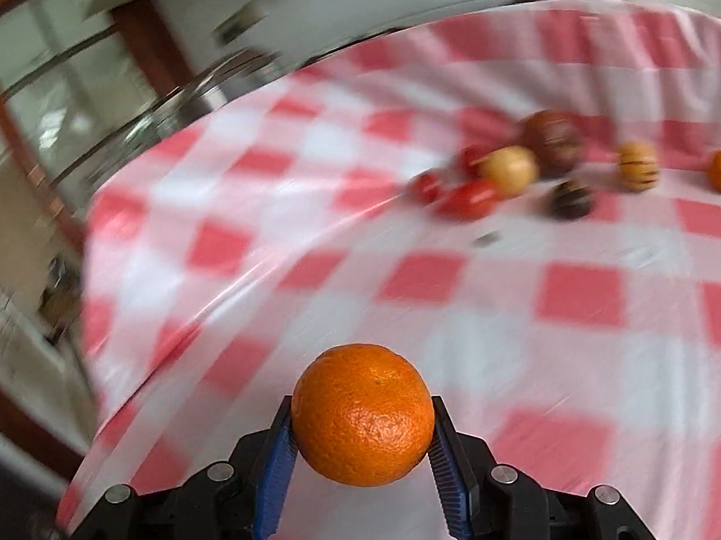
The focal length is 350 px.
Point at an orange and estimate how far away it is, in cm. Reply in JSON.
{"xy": [361, 408], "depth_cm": 9.3}
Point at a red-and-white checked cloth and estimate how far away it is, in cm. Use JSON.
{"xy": [638, 346], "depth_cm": 14.6}
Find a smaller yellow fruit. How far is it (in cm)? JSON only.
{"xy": [510, 168], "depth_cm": 25.7}
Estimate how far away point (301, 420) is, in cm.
9.8
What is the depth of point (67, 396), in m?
2.049
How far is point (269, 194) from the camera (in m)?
0.311
